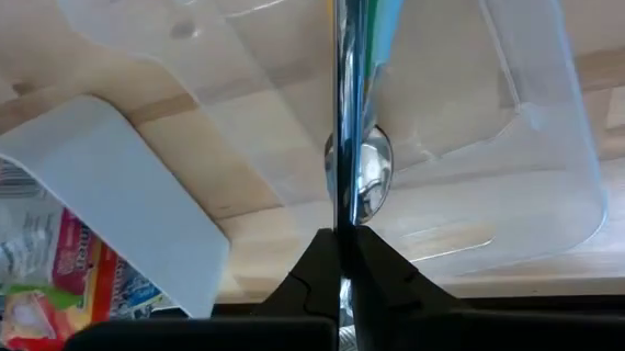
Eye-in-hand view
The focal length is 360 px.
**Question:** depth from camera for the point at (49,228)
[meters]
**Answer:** around 0.190 meters

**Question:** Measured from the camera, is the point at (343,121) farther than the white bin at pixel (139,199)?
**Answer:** nope

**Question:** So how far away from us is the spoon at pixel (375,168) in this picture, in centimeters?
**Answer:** around 20.8 centimeters

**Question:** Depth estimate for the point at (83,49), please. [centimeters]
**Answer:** around 22.4 centimeters

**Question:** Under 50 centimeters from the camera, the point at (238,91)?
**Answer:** yep

